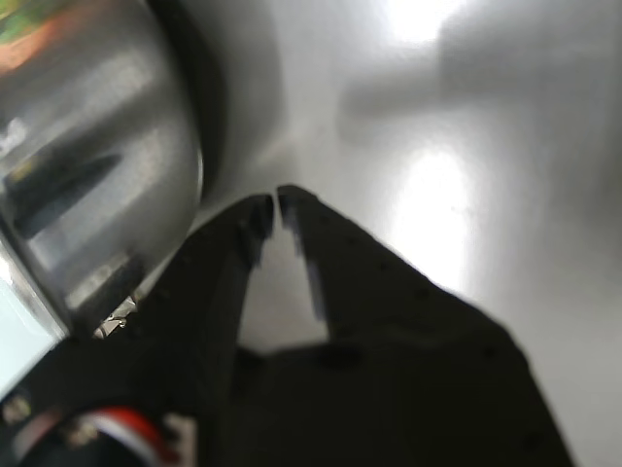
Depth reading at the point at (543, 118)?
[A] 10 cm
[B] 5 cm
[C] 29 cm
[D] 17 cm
[A] 10 cm
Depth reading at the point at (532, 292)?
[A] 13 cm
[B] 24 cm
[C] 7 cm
[A] 13 cm
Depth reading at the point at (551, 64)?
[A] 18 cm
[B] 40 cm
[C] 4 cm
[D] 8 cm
[D] 8 cm
